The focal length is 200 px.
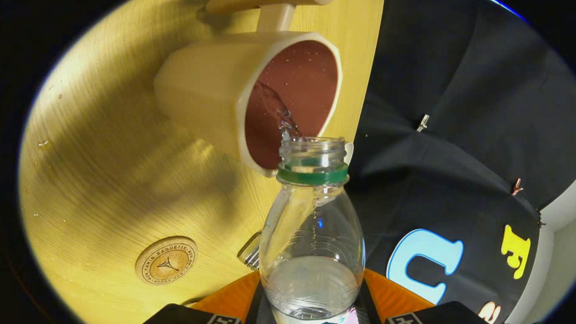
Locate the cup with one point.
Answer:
(250, 91)

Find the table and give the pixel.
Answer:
[99, 159]

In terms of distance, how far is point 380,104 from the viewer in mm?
913

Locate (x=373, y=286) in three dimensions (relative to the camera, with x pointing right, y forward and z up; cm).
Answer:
(4.8, 8.7, -8.2)

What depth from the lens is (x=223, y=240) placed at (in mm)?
285

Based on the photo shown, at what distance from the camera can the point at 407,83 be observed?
769mm

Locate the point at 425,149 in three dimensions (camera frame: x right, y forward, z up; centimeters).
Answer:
(66.4, 82.5, 9.5)

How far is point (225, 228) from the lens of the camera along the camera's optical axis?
0.279 metres

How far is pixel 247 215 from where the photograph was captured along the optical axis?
327 millimetres

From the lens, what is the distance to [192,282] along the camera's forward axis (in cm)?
23.6

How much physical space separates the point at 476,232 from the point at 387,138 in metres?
0.672

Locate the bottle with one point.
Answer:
(312,245)

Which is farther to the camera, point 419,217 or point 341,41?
point 419,217

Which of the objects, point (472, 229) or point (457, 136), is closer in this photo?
point (472, 229)

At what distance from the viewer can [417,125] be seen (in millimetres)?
859

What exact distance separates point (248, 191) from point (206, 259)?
5.54 inches

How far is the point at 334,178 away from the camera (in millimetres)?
85

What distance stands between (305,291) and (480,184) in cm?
113.8

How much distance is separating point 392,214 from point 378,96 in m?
0.657

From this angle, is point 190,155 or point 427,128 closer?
point 190,155
